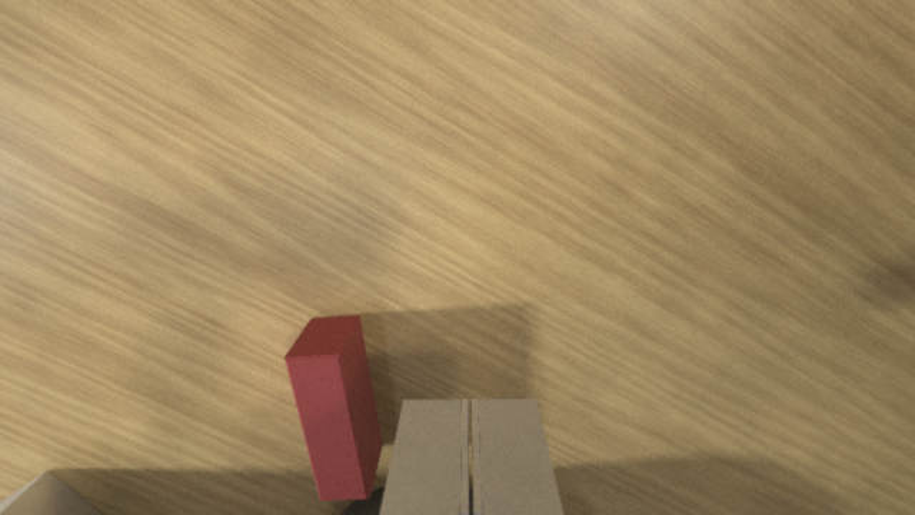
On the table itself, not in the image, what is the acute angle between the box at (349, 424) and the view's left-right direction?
85°
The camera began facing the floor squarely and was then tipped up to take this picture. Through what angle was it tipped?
21°
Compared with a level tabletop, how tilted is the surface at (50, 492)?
90°
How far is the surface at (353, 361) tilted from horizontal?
90°
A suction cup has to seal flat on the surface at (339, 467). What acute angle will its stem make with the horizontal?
90°
